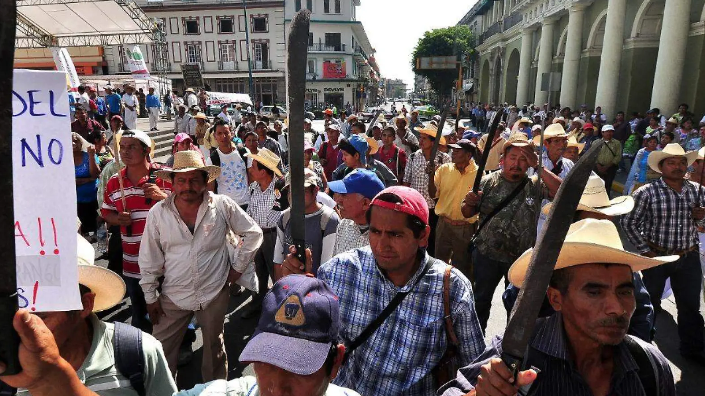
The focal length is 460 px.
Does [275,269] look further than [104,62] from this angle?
No

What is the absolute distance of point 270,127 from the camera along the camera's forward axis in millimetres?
11291

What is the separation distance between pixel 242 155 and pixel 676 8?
497 inches

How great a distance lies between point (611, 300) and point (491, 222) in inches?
92.7

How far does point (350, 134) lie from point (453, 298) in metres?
8.56

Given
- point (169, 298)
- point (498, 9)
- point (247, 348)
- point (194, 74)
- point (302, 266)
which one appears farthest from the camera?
point (498, 9)

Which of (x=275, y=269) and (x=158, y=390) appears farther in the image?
(x=275, y=269)

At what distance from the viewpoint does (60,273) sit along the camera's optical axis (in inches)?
53.9

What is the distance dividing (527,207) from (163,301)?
3003mm

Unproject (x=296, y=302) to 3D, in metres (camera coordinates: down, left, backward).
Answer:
(0.32, 0.17, -1.40)

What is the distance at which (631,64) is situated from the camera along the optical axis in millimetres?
15830

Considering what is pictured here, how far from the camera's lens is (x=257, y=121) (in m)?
9.74

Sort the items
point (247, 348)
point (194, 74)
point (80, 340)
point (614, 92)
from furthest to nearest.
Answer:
1. point (194, 74)
2. point (614, 92)
3. point (80, 340)
4. point (247, 348)

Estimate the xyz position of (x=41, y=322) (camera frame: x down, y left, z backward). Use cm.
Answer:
(28, 71, -106)

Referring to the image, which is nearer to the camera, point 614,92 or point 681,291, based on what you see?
point 681,291

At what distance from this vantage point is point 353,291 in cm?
212

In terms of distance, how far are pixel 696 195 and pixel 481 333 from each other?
9.88ft

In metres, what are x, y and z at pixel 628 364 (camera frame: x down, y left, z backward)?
(0.59, -0.98, -1.62)

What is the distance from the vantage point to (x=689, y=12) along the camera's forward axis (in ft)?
40.8

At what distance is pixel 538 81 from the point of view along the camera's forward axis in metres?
22.3

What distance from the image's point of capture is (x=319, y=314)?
142 centimetres

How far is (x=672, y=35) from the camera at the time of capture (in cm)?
1259

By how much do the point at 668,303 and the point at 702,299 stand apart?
45 cm
